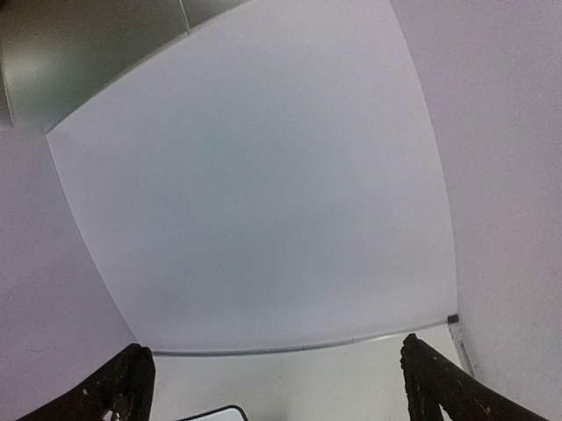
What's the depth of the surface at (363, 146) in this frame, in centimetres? I'd estimate 62.6 cm.
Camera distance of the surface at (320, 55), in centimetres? Estimated at 57.5 cm.
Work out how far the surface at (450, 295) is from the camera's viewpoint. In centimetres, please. About 69.4 cm.
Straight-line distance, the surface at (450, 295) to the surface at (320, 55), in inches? 26.7 in
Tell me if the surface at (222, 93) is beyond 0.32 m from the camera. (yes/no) yes
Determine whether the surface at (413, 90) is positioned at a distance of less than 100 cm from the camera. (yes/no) yes
